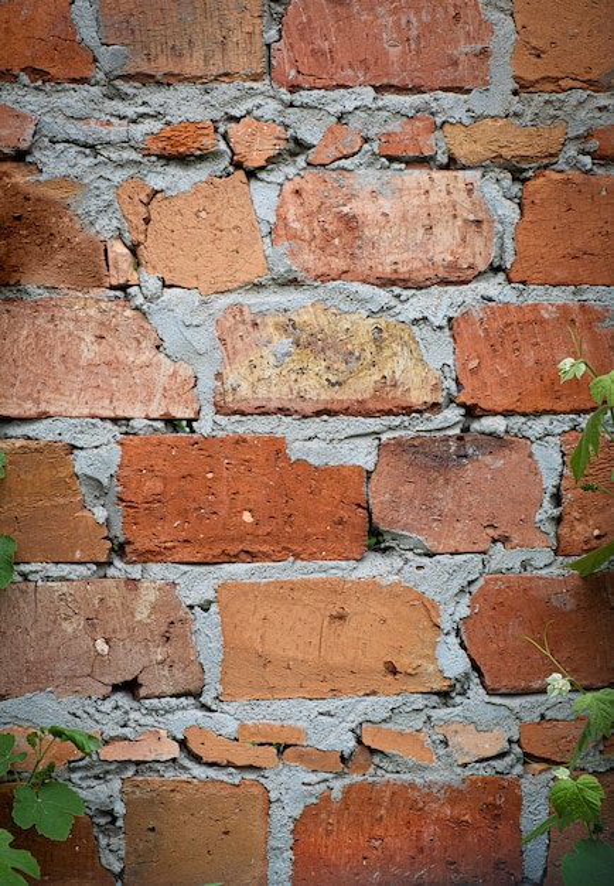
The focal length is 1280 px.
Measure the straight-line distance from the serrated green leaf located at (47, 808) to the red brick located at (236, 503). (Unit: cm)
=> 33.6 cm or so.
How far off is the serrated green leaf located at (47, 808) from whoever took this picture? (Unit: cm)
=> Depth: 118.5 cm.
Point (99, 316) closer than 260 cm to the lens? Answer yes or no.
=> yes
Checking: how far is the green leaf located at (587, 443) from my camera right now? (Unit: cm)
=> Around 117.2 cm.
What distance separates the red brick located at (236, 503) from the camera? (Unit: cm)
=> About 126.2 cm from the camera.
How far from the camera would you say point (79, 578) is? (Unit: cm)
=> It's about 125.8 cm away.
